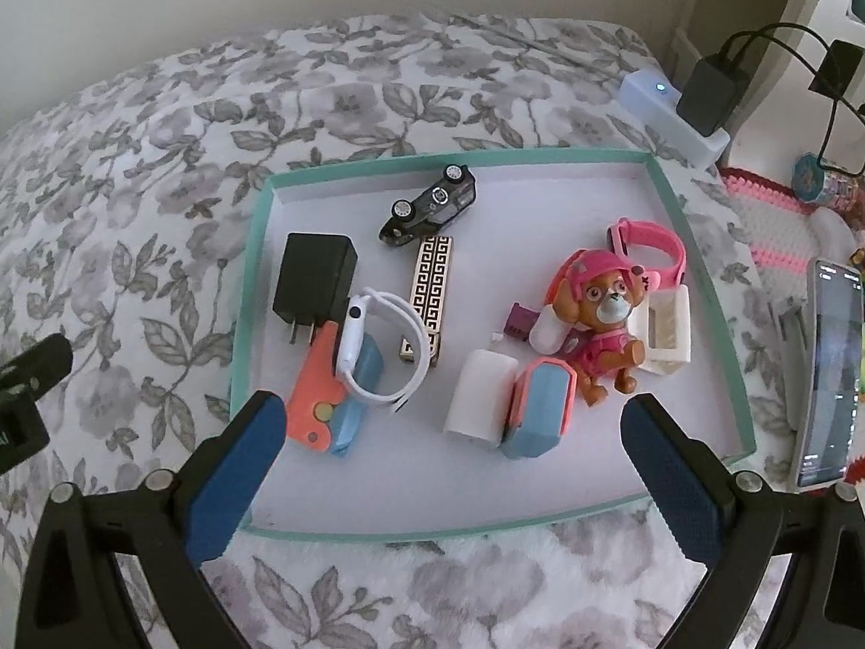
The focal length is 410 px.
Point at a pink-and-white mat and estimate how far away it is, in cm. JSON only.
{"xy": [772, 234], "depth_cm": 29.6}
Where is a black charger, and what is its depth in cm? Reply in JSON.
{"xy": [315, 283], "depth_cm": 22.5}
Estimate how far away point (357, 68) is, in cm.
37.5
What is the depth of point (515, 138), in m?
0.322
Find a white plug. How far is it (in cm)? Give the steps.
Pixel: (476, 395)
Edge pixels: (470, 438), (496, 352)
Apparent size = √((496 - 470)² + (438 - 352)²) = 90 px
Physical size ≈ 4.2 cm
Depth = focal length × physical size / apparent size = 410 × 4.2 / 90 = 19.1 cm
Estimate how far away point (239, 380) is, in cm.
19.9
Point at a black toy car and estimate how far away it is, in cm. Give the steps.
Pixel: (430, 206)
Edge pixels: (382, 241), (474, 178)
Apparent size = √((474 - 382)² + (241 - 178)²) = 112 px
Physical size ≈ 7.3 cm
Depth = focal length × physical size / apparent size = 410 × 7.3 / 112 = 26.7 cm
